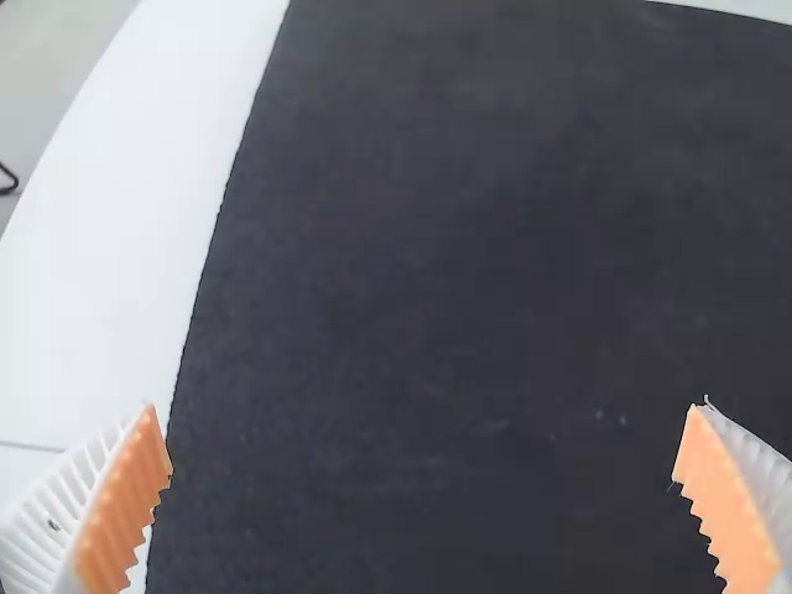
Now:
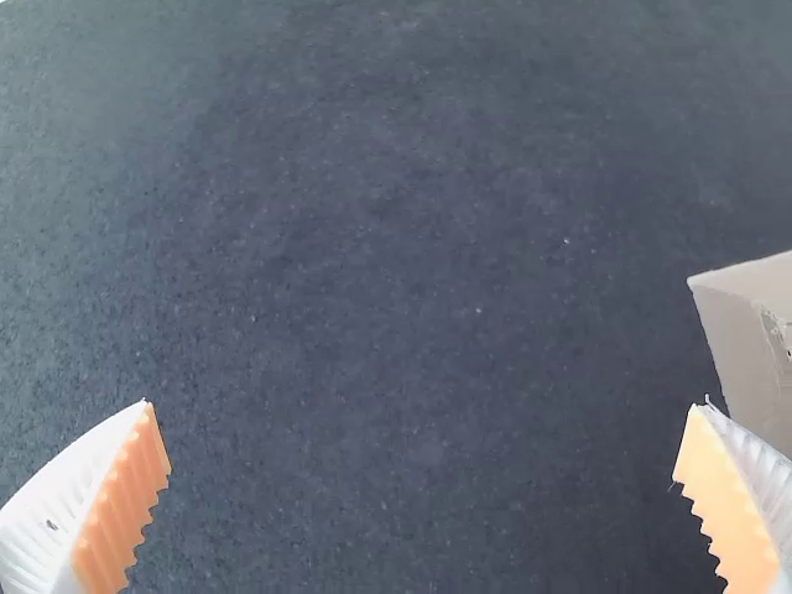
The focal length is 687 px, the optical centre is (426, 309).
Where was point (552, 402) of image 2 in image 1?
[760, 316]
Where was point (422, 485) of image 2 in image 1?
[694, 337]
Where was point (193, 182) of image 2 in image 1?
[569, 161]
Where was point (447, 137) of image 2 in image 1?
[715, 176]
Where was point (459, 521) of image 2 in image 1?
[710, 358]
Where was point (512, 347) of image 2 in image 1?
[743, 285]
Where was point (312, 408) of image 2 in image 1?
[640, 288]
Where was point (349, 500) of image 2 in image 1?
[656, 335]
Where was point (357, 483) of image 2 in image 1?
[661, 328]
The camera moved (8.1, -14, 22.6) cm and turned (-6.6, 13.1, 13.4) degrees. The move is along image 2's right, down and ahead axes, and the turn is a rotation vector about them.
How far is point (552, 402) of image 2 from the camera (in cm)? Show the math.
In image 1: (760, 316)
Lens distortion: too large to triangulate
Depth by eye ≈ 29.2 cm
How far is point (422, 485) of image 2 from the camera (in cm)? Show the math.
In image 1: (694, 337)
Lens distortion: too large to triangulate
Depth by eye ≈ 27.1 cm
